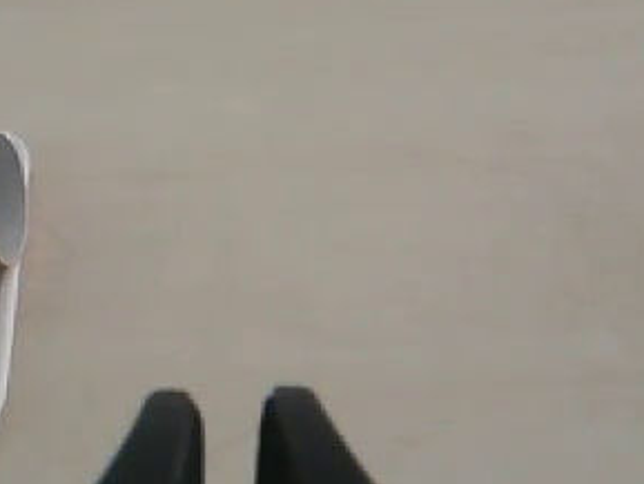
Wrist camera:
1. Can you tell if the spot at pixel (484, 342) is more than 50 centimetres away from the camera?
No
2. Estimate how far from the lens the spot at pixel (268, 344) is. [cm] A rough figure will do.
About 36 centimetres
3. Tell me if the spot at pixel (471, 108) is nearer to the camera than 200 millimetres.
No
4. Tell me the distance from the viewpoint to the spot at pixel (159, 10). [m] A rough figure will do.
About 0.57 metres
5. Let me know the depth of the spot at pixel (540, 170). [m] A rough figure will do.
About 0.44 metres
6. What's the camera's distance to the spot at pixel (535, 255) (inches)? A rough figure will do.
About 16 inches
